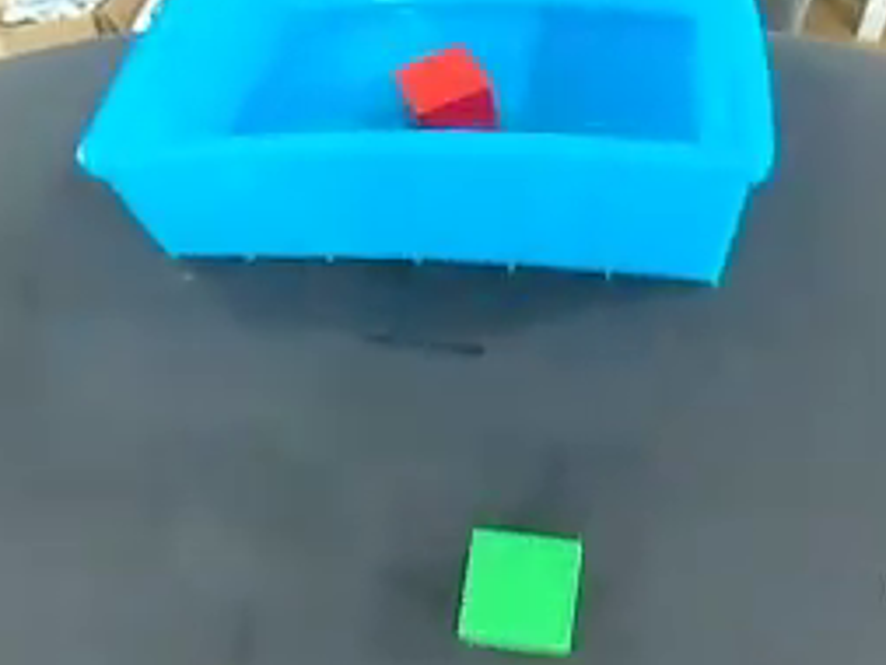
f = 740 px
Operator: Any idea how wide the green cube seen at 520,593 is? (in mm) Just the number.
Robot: 29
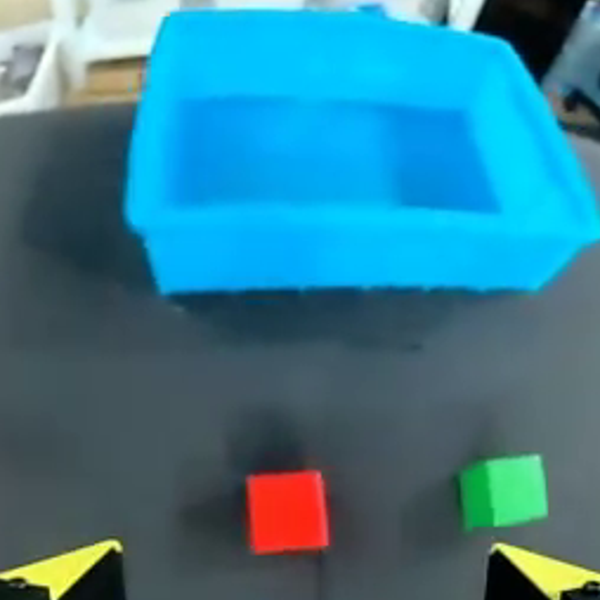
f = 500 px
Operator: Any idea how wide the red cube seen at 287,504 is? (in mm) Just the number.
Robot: 30
